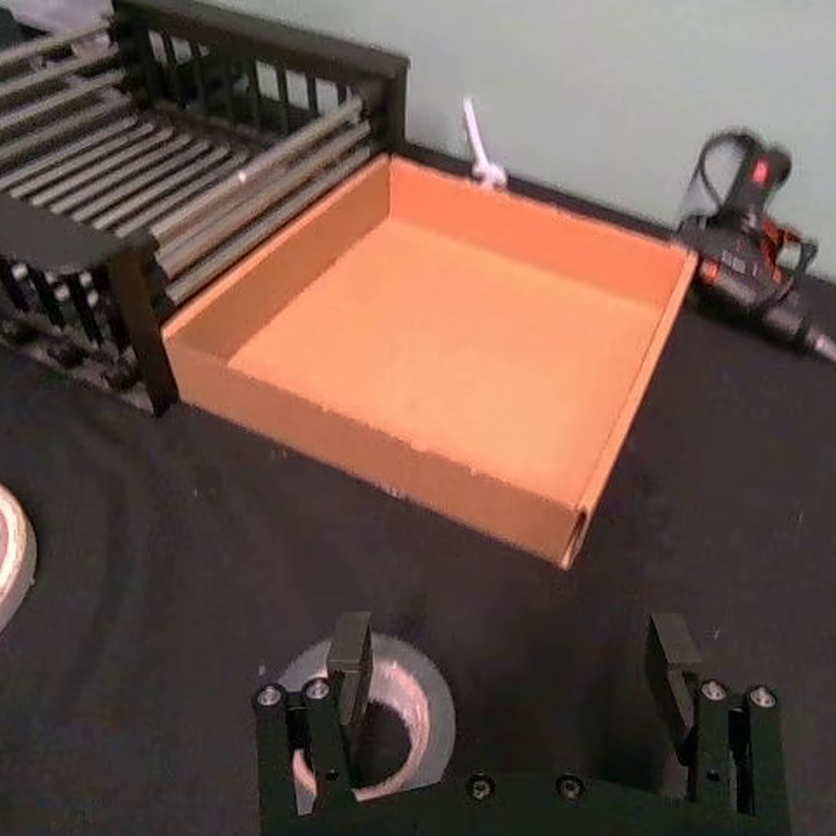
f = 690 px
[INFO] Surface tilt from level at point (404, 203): 84 deg
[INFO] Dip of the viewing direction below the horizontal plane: 46 deg
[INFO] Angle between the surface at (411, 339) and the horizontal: 0 deg
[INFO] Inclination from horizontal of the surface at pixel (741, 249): 22 deg
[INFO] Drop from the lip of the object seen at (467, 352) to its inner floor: 3.8 centimetres
